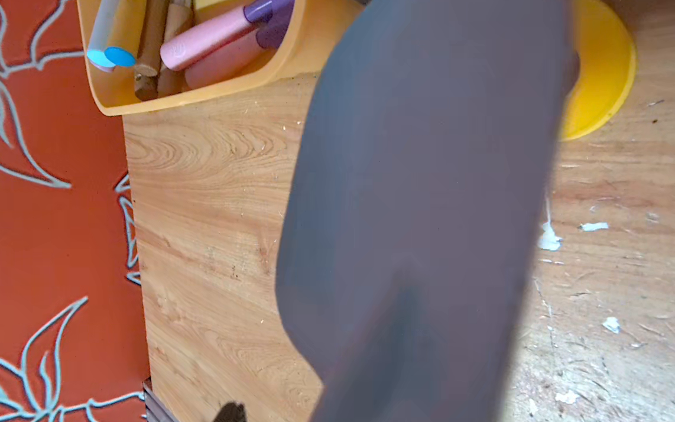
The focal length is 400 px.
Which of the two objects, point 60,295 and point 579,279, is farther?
point 60,295

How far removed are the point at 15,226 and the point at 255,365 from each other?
393 millimetres

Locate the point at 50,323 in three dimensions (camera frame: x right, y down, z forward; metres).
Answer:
(-0.421, 0.153, 0.571)

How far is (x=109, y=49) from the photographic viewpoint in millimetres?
335

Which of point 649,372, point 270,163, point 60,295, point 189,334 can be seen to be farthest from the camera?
point 60,295

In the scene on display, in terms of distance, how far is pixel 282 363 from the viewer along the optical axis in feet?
1.247

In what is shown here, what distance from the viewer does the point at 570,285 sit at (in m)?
0.200

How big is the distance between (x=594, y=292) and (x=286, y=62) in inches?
7.31

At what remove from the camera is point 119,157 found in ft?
2.006

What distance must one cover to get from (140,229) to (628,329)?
57.7cm

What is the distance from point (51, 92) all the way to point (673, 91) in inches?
26.09

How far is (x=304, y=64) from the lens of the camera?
227 millimetres

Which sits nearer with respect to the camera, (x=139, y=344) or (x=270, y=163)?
(x=270, y=163)

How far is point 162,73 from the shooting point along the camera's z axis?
0.375 meters

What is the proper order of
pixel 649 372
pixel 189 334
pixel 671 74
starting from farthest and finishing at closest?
pixel 189 334, pixel 649 372, pixel 671 74

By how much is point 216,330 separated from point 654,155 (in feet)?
1.404

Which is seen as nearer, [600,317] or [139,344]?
[600,317]

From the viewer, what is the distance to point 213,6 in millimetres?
358

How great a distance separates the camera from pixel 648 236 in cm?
17.6

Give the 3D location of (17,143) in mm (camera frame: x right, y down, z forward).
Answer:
(-431, -84, 516)

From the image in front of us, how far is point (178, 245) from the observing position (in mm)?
500

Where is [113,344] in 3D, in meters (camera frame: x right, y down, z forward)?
(-0.366, 0.201, 0.640)

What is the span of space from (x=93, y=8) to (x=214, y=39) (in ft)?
0.619
